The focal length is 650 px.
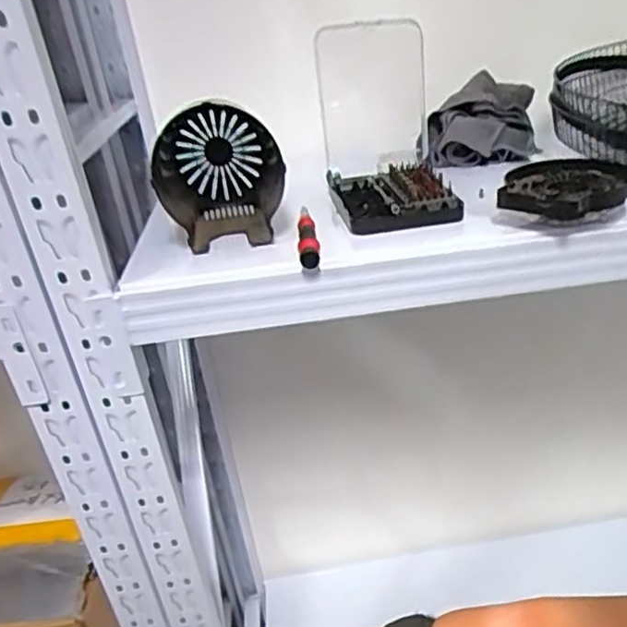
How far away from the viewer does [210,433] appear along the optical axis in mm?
1099

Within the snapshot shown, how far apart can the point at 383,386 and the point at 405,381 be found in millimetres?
41

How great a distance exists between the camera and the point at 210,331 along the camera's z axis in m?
0.584

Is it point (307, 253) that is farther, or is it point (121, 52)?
point (121, 52)

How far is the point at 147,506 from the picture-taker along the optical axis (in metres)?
0.658

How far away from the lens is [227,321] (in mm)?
580

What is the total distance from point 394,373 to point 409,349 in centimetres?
5.8

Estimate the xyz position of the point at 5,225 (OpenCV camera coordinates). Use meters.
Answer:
(-0.238, -0.065, 0.545)

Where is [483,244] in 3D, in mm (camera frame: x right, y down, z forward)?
(153, -61, 582)

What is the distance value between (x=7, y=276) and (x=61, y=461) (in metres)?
0.187

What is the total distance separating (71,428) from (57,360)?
0.244 feet

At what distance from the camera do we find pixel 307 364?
112.7 cm

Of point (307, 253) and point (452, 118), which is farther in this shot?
point (452, 118)

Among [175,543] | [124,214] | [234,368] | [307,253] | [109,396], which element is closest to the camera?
[307,253]

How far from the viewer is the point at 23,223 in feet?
1.788

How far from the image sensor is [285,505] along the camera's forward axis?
125.0 cm

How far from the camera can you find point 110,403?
608 millimetres

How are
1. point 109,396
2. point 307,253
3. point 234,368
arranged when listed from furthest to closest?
point 234,368 → point 109,396 → point 307,253

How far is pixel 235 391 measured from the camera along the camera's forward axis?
3.790 ft

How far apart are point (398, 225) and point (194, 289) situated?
197 millimetres

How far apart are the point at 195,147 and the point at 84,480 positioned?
0.359 m

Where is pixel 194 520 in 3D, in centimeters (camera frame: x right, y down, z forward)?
(-16.7, 29.3, 90.7)

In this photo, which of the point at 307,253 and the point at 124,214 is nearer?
the point at 307,253
